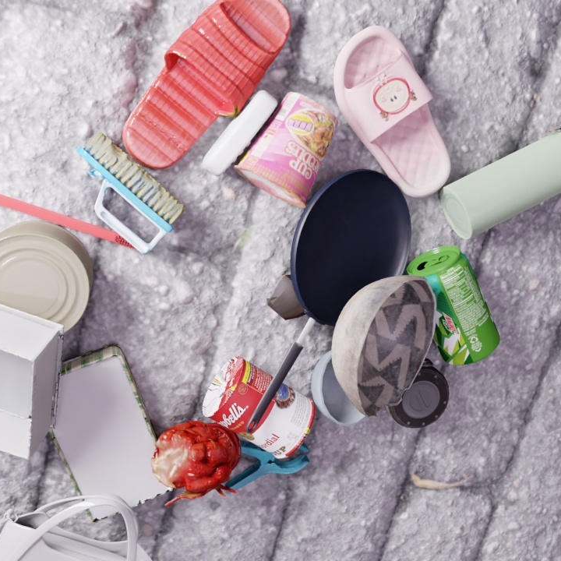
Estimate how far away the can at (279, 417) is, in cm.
91.0
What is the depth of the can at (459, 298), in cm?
94.8
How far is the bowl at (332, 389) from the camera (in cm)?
94.5
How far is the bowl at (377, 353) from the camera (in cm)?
87.4
